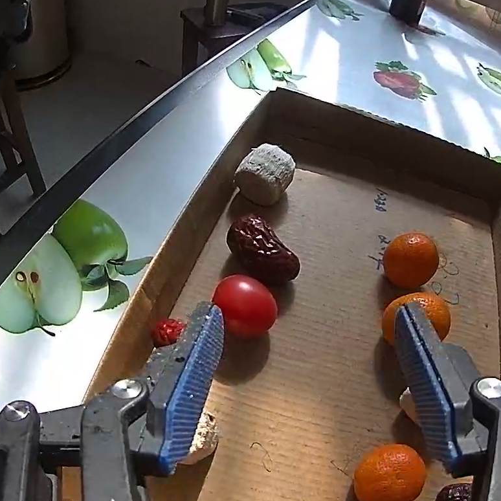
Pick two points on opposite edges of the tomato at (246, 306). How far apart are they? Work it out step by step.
Real size ≈ 3.3 cm
Endpoints: (231, 275), (261, 336)
Size in the image = √((261 - 231)² + (336 - 275)²) = 68 px
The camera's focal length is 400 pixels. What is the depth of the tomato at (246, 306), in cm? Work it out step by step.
Distance = focal length · real size / size in the image = 400 · 3.3 / 68 = 19.4 cm
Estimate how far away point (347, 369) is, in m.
0.190
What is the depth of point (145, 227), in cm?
22.1
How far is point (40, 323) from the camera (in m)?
0.161
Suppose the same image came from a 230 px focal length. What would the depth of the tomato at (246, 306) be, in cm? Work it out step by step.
Distance = focal length · real size / size in the image = 230 · 3.3 / 68 = 11.2 cm
